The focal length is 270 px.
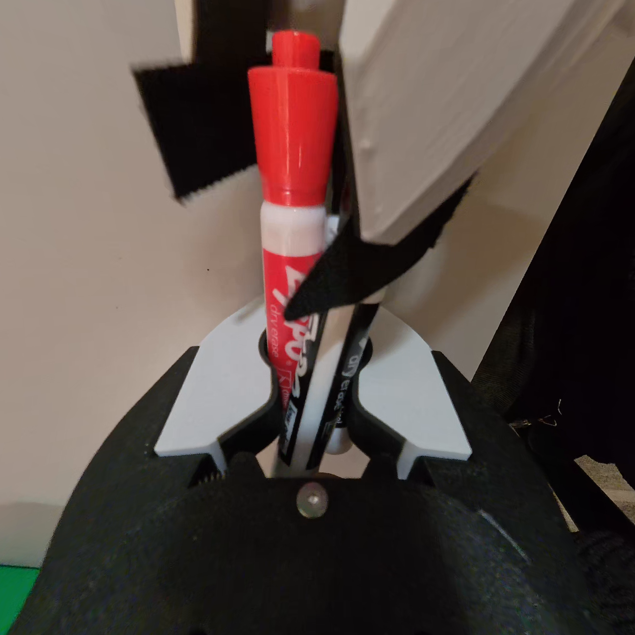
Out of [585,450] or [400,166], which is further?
[585,450]

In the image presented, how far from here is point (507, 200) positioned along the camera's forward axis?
13.3 cm

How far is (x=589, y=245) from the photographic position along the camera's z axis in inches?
7.74

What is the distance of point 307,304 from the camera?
62 millimetres

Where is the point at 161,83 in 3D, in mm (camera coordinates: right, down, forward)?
(-28, -42, 48)

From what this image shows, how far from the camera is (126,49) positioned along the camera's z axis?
10.3 cm

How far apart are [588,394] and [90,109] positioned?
349 millimetres

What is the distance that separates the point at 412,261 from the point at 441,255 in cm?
9.6

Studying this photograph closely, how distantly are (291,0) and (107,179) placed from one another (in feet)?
0.343

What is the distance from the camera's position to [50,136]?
0.112 metres

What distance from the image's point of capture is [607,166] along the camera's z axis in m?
0.197

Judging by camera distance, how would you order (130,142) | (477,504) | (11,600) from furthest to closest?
(11,600), (130,142), (477,504)

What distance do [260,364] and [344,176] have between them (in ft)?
0.193

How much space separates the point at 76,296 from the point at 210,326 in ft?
0.224

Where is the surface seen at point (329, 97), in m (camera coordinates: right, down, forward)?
(0.002, -0.042, 0.052)

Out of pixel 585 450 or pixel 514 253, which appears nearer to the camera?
pixel 514 253

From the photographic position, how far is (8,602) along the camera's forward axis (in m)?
0.205

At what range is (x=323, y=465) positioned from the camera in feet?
0.658

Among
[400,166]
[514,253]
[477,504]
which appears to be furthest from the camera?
[514,253]

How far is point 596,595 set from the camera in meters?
0.159

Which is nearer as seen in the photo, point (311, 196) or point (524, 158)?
point (311, 196)

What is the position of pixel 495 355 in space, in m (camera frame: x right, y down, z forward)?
(0.168, 0.036, 0.253)

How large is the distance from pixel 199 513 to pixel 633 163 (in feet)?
1.006
